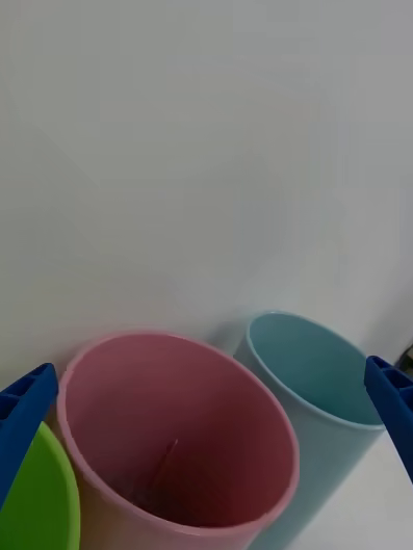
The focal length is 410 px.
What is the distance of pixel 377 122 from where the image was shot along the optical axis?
1.461 feet

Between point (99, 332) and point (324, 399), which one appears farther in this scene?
point (324, 399)

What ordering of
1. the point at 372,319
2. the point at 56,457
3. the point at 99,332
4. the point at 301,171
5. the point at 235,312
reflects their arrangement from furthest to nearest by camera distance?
the point at 372,319, the point at 235,312, the point at 301,171, the point at 99,332, the point at 56,457

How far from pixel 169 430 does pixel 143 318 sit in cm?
10.4

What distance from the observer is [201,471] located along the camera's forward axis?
364 mm

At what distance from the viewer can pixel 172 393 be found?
0.354 m

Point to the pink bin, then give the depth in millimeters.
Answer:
(181, 452), 373 millimeters

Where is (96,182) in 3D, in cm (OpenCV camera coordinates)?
(-6.8, -5.7, 25.2)

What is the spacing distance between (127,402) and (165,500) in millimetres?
119

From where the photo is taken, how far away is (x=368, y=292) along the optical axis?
0.752 meters

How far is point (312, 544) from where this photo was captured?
1.600 ft

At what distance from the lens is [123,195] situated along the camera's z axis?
271 mm

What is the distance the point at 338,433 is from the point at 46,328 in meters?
0.243

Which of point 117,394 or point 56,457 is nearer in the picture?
point 56,457

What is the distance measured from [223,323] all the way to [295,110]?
0.744 feet

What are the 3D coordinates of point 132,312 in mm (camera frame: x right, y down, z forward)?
(-61, 31, 339)

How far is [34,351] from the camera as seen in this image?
293 millimetres

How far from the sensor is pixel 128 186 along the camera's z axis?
26.9 cm
